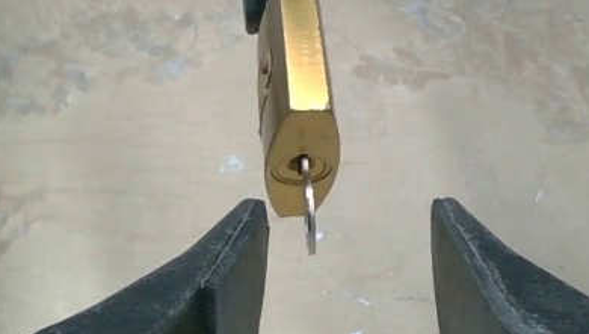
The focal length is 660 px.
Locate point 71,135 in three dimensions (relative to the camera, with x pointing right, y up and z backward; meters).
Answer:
(-0.164, 0.024, -0.502)

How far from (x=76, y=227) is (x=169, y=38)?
178mm

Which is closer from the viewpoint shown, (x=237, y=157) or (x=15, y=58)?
(x=237, y=157)

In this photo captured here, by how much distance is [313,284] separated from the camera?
1.363ft

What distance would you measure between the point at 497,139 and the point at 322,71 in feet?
1.140

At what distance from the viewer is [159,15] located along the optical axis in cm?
56.6

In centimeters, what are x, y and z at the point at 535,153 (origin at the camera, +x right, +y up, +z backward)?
(17.1, 1.0, -45.2)

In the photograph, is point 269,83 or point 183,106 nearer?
point 269,83

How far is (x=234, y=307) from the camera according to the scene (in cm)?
10.4

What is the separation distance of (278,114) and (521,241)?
314 mm

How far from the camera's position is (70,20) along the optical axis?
572 mm

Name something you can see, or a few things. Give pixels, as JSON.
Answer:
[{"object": "small key", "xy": [310, 207]}]

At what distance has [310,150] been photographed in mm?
150

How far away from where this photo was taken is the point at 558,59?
0.498 m

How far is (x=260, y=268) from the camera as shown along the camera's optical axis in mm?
129

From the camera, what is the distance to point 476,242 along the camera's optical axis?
4.36 inches

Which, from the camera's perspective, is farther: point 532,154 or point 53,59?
point 53,59

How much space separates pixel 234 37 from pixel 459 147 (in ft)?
0.682
